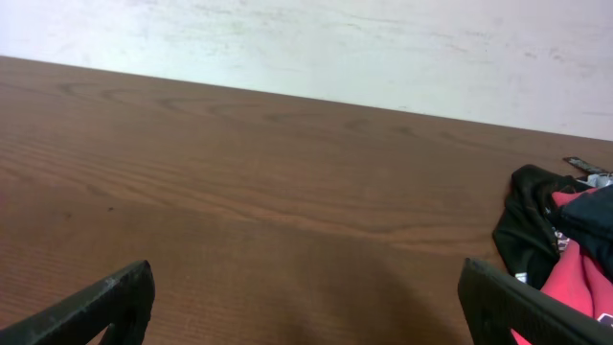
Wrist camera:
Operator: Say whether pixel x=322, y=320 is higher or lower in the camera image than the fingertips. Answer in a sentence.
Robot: In the camera image, pixel x=322, y=320 appears lower than the fingertips.
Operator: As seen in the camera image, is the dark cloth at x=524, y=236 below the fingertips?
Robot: No.
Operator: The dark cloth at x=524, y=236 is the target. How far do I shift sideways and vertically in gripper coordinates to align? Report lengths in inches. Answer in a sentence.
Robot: The in-plane displacement from the gripper axis to the dark cloth at x=524, y=236 amounts to 9.4 in right and 5.2 in down.
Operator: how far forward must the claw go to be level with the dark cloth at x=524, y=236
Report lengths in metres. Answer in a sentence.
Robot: The fingertips would draw even with the dark cloth at x=524, y=236 after a forward move of 0.204 m.
